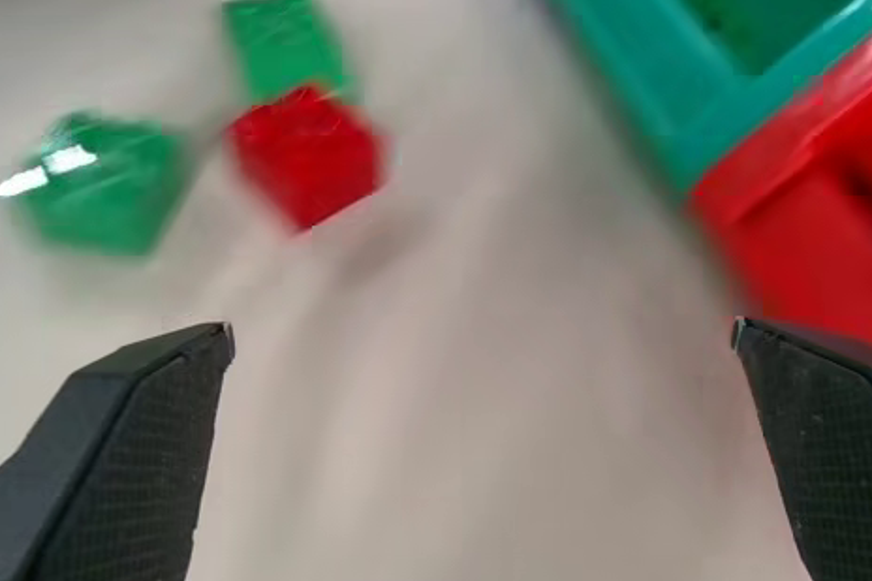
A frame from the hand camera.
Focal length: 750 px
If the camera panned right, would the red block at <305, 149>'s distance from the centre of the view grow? yes
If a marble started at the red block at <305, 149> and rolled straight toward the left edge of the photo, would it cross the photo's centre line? no
